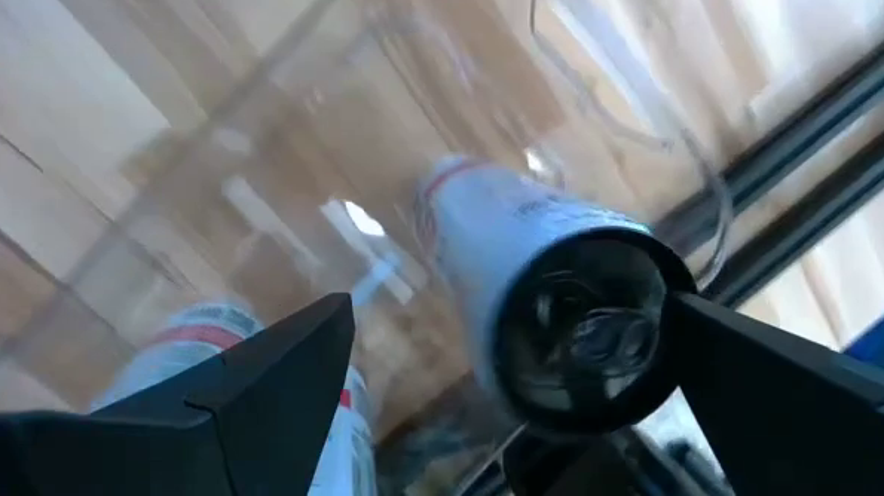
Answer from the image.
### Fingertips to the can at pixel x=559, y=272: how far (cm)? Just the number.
1.4

